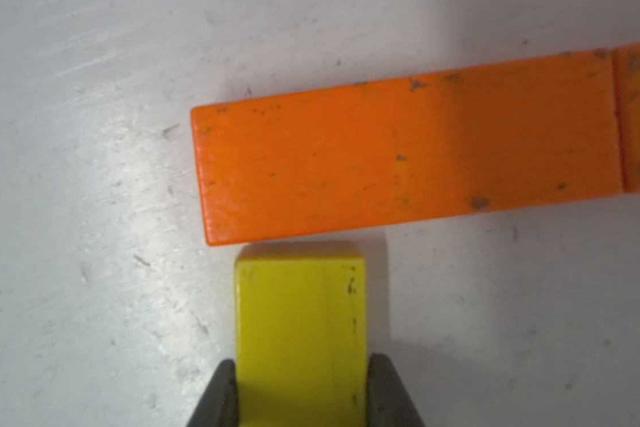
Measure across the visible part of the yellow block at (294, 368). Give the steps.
Actual span ≈ 2.7 cm
Edges: (236, 369), (366, 368)
Apparent span = √((366 - 236)² + (369 - 368)²) = 130 px
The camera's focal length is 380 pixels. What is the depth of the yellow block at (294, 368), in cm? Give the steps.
Depth = focal length · actual span / apparent span = 380 · 2.7 / 130 = 7.9 cm
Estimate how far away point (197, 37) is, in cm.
9.3
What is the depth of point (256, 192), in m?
0.08
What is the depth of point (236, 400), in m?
0.08
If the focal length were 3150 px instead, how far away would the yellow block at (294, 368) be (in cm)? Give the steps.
Depth = focal length · actual span / apparent span = 3150 · 2.7 / 130 = 65.4 cm
